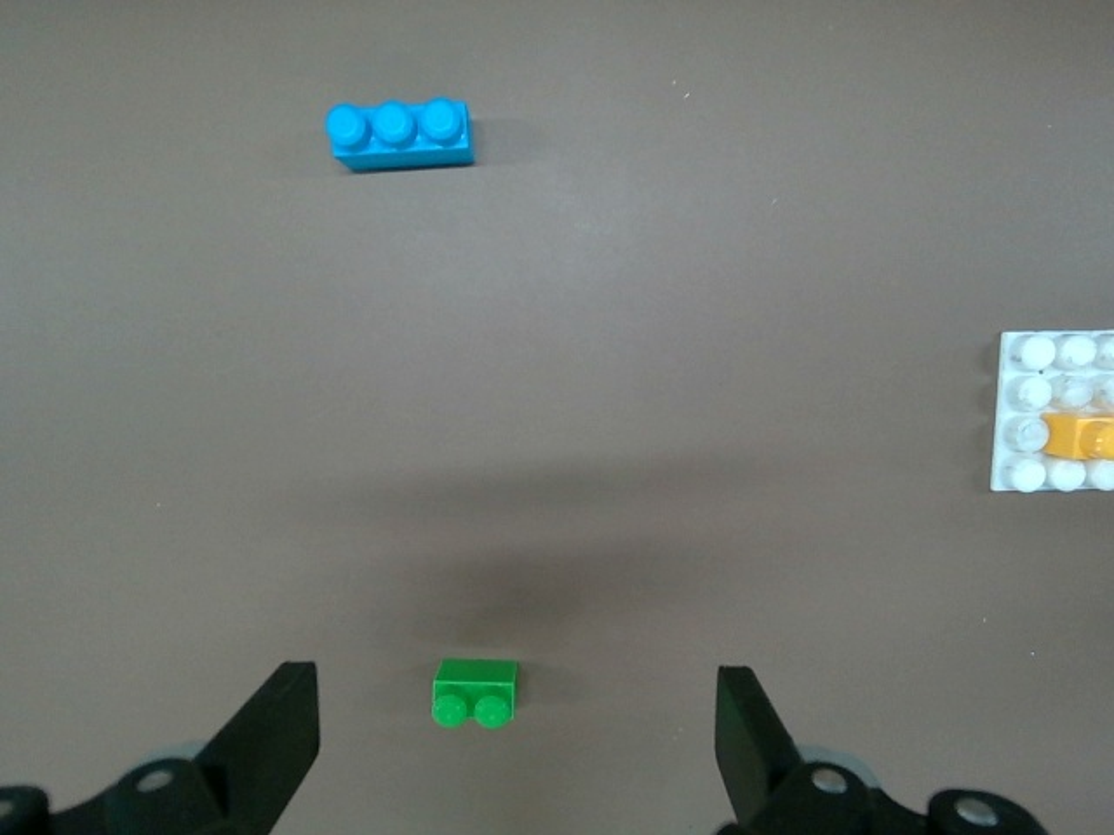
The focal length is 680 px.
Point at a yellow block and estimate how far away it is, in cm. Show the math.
Position in the image: (1076, 435)
Edge pixels: (1078, 414), (1078, 460)
Size in the image = 460 − 414 = 46 px
Actual size ≈ 3.4 cm
Distance = focal length × actual size / size in the image = 680 × 3.4 / 46 = 50.3 cm
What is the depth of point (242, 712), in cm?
13.6
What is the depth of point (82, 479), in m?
0.529
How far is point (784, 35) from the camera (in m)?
0.491
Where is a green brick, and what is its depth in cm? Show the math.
Position in the image: (474, 688)
Edge pixels: (434, 691), (514, 695)
Size in the image = √((514 − 434)² + (695 − 691)²) = 80 px
Actual size ≈ 6.1 cm
Distance = focal length × actual size / size in the image = 680 × 6.1 / 80 = 51.9 cm
